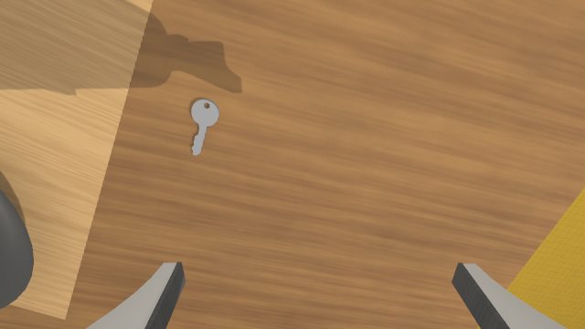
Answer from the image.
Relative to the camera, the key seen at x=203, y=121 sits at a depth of 19.3 cm.
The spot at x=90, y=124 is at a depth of 19.4 cm.
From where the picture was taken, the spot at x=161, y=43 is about 17.5 cm away.
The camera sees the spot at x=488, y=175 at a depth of 22.0 cm.
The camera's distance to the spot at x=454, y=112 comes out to 19.8 cm.
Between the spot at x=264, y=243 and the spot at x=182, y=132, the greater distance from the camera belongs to the spot at x=264, y=243.
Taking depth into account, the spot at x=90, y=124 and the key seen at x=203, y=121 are 7.8 cm apart.
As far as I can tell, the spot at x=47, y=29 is 16.9 cm from the camera.
